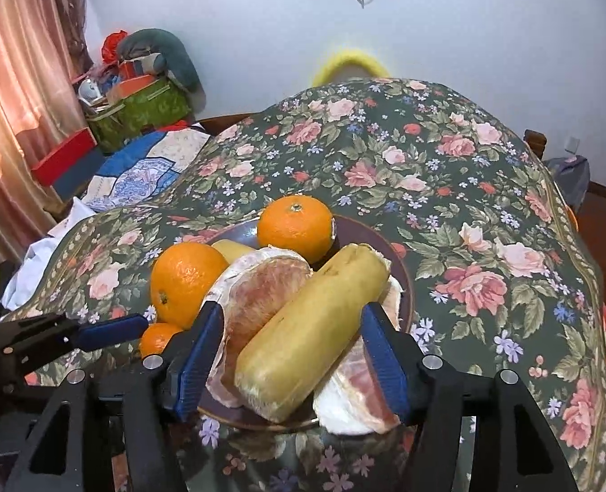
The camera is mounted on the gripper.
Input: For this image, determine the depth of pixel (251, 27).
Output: 103.9 cm
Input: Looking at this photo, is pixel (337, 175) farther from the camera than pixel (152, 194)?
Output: nope
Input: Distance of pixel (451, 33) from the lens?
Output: 80.6 cm
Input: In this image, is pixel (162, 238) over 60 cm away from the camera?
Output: nope
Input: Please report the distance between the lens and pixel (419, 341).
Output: 16.4 cm
